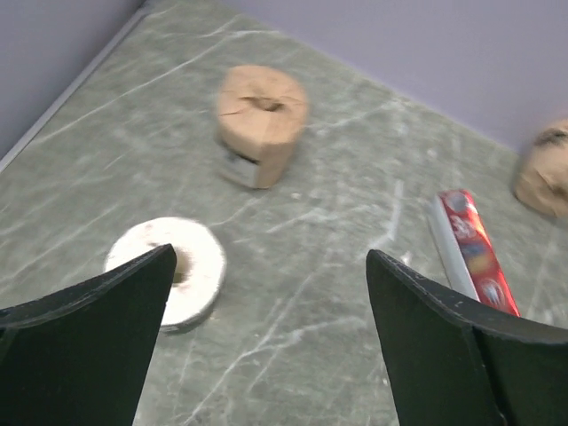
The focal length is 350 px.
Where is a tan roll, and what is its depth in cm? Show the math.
Location: (263, 104)
Edges: (243, 184), (272, 68)
Size in the image = √((272 - 243)² + (184 - 68)²) = 120 px
Physical size ≈ 14.1 cm
Distance = focal length × physical size / size in the image = 350 × 14.1 / 120 = 41.1 cm
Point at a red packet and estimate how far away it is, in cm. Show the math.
Location: (474, 272)
Edges: (445, 268), (492, 249)
Size in the image = √((492 - 445)² + (268 - 249)²) = 51 px
Physical size ≈ 6.8 cm
Distance = focal length × physical size / size in the image = 350 × 6.8 / 51 = 46.7 cm
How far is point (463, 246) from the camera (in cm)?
46.6
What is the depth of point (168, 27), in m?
0.537
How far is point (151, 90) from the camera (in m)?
0.487
